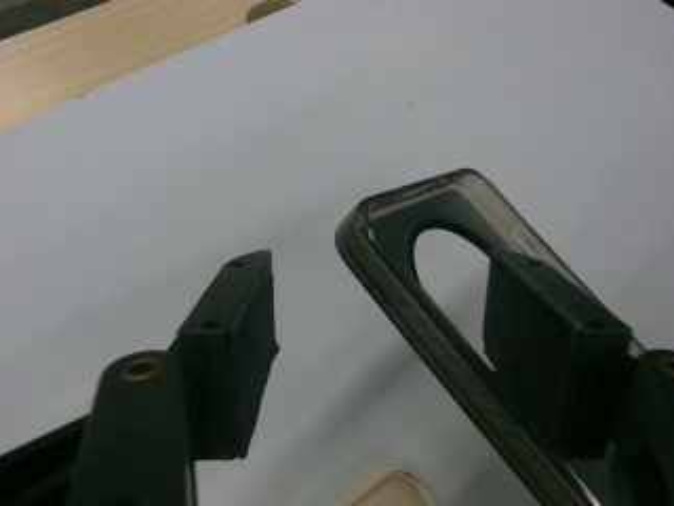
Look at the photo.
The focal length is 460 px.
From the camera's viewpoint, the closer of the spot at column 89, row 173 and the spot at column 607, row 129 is the spot at column 89, row 173.
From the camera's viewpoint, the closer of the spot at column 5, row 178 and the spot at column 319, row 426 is the spot at column 319, row 426.
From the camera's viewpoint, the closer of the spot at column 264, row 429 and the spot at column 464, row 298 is the spot at column 264, row 429.
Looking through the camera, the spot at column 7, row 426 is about 7.1 inches away.
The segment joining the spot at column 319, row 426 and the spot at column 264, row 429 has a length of 0.9 inches.
